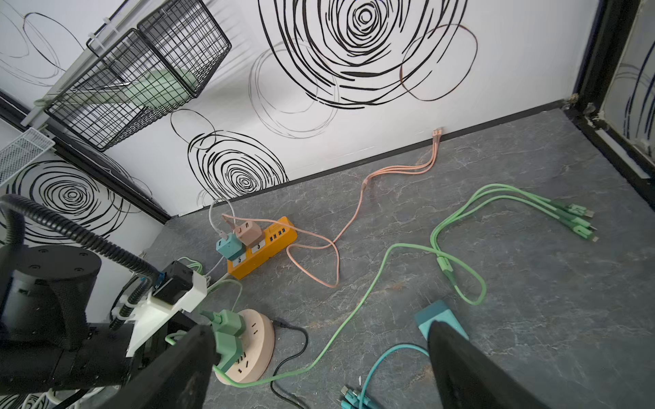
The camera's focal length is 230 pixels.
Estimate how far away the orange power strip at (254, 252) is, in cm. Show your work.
Real span ≈ 15.5 cm
Edges: (228, 272), (289, 228)
Apparent span = √((289 − 228)² + (272 − 228)²) = 75 px
Distance from the camera = focal length × real span ÷ apparent span = 230 × 15.5 ÷ 75 = 47.5 cm
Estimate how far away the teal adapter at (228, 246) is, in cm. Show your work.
Real span ≈ 5.1 cm
Edges: (221, 238), (238, 256)
Apparent span = √((238 − 221)² + (256 − 238)²) = 25 px
Distance from the camera = focal length × real span ÷ apparent span = 230 × 5.1 ÷ 25 = 46.9 cm
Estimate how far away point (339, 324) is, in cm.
34.1
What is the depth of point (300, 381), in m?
0.319
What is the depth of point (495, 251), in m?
0.302
